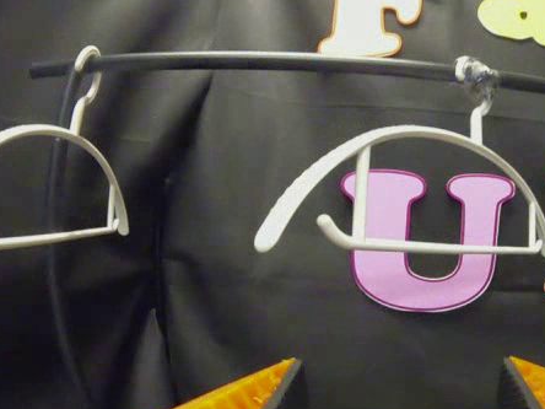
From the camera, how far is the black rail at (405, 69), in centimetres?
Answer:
Approx. 28.2 cm.
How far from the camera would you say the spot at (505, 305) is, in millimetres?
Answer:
Approx. 565 mm.
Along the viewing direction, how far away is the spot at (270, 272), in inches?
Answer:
Approx. 25.8 in.
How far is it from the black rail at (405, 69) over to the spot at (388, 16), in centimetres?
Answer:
Approx. 49.3 cm.
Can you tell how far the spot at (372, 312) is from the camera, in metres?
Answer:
Approx. 0.622 m.
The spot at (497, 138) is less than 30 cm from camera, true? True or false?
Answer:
False.
